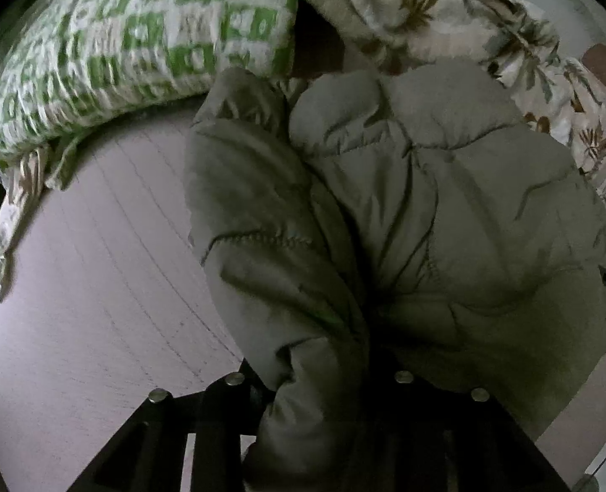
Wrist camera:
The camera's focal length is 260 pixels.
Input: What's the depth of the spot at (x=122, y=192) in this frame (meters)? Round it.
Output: 0.23 m
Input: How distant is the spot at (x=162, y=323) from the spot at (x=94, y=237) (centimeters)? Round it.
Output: 13 cm
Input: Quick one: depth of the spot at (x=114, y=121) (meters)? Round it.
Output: 0.26 m
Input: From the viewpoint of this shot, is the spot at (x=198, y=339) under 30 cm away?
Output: yes
